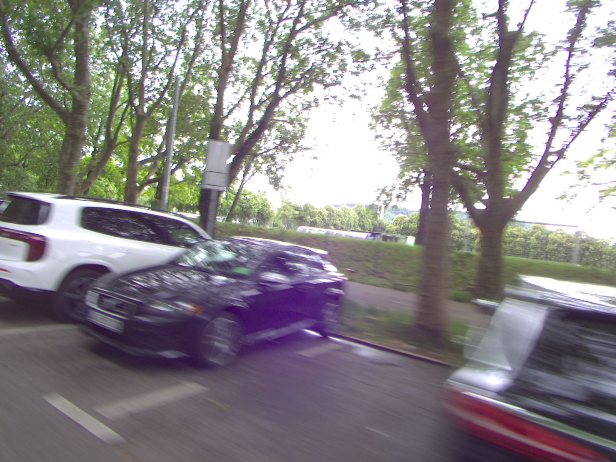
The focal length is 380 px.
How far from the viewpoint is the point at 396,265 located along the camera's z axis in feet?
57.4

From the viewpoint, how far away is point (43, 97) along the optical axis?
13907 mm

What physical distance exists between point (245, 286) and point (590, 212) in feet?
86.0

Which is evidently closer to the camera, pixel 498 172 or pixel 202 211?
pixel 498 172

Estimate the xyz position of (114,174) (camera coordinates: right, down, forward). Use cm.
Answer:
(-2108, -596, 4254)

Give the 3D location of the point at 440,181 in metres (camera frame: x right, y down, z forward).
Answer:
(2.25, -0.80, 6.40)

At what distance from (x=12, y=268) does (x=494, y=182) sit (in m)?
12.5

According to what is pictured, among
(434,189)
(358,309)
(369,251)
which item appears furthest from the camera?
(369,251)

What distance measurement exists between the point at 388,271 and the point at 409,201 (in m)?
18.8

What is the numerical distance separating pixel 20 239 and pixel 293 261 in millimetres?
4189

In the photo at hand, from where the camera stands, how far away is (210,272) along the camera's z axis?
15.5ft

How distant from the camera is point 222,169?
10006 millimetres

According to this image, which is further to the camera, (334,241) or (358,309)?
(334,241)

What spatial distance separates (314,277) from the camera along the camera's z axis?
596cm

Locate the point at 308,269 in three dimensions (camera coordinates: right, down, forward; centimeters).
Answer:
(1, 58, 592)

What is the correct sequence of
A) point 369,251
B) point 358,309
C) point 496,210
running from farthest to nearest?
1. point 369,251
2. point 496,210
3. point 358,309

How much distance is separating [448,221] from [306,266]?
256cm

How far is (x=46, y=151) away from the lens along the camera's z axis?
166 ft

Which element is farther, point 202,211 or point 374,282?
point 202,211

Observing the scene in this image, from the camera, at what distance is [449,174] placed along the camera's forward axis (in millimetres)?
6366

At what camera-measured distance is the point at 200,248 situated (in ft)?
18.9

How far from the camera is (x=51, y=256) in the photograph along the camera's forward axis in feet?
16.1

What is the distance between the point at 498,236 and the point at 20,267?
12226mm
